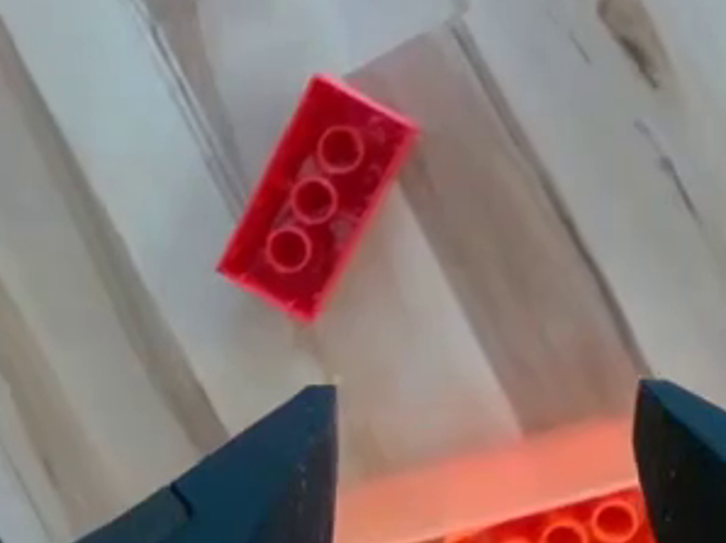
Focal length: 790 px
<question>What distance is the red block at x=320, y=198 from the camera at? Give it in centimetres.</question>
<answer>22.7 centimetres.</answer>
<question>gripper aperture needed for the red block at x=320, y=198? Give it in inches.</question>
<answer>1.3 inches.</answer>
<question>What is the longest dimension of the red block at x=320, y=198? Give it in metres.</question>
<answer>0.064 metres.</answer>
